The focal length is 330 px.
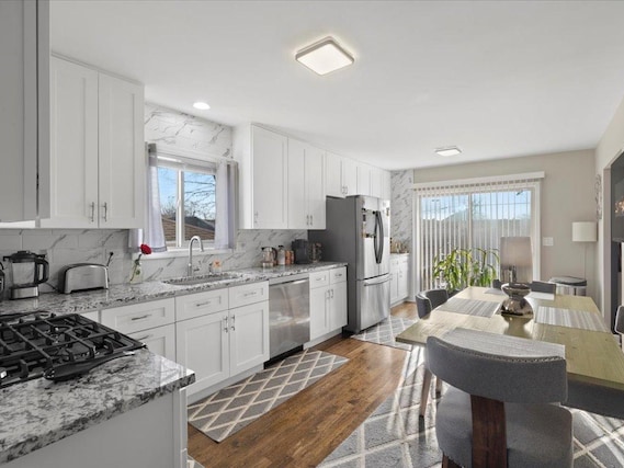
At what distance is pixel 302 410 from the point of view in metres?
2.47

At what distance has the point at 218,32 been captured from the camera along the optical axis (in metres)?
1.90

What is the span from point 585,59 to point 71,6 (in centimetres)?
304

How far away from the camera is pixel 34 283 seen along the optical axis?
2.17 m

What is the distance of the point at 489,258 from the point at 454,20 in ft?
14.1

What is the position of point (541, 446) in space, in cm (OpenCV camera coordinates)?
(87, 81, 125)

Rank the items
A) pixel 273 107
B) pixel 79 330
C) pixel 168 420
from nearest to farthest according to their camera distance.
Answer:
pixel 168 420 → pixel 79 330 → pixel 273 107

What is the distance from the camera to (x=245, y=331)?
296 centimetres

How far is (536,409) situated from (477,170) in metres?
4.61

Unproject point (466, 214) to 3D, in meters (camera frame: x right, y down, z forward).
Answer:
(2.55, -0.33, 5.47)

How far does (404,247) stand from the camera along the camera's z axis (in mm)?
6133

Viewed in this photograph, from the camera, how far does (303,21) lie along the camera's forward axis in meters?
1.79

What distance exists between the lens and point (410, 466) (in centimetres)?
189

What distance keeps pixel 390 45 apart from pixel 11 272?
2.80m

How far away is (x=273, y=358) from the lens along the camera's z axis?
3.41 meters

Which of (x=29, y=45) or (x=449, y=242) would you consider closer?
(x=29, y=45)

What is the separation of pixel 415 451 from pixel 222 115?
3.16 meters

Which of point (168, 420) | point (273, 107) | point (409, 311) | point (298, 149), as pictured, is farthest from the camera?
point (409, 311)

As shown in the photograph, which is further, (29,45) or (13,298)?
(13,298)

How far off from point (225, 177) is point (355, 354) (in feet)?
7.69

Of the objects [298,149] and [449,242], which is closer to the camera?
[298,149]

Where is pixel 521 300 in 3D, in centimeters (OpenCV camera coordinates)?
(134, 43, 212)

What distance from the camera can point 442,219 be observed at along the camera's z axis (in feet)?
18.8
